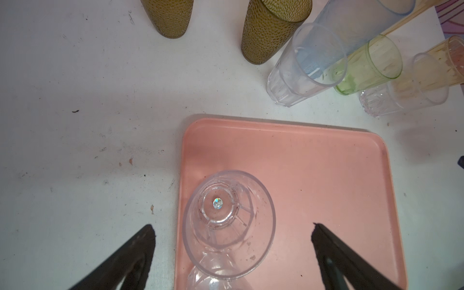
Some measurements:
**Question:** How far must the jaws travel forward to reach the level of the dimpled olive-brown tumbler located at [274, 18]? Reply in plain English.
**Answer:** Something like 16.8 cm.

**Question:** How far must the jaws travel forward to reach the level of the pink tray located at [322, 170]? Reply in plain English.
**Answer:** Something like 16.7 cm.

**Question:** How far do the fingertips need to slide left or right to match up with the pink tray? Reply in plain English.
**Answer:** Looks like 15.7 cm right.

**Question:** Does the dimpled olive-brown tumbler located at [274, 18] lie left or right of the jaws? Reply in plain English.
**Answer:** That's right.

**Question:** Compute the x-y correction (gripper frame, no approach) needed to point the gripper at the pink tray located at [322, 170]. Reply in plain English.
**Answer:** The alignment correction needed for the pink tray located at [322, 170] in the end effector's frame is 15.7 cm right and 7.9 cm down.

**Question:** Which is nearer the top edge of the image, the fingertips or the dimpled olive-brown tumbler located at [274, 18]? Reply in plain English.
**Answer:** The dimpled olive-brown tumbler located at [274, 18] is closer to the top edge than the fingertips.

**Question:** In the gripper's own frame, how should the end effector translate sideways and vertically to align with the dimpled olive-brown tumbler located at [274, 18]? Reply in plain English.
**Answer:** It's 5.1 cm right and 12.3 cm up in the gripper's frame.

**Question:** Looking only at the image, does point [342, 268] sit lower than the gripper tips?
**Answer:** Yes.

